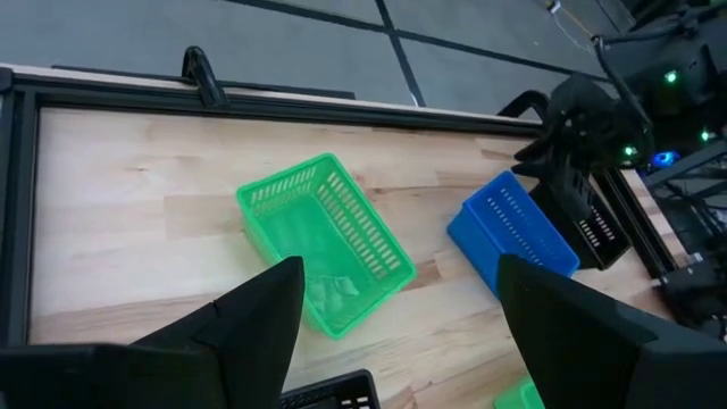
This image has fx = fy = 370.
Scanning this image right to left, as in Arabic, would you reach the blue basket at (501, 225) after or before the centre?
before
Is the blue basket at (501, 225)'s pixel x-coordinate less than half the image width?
no
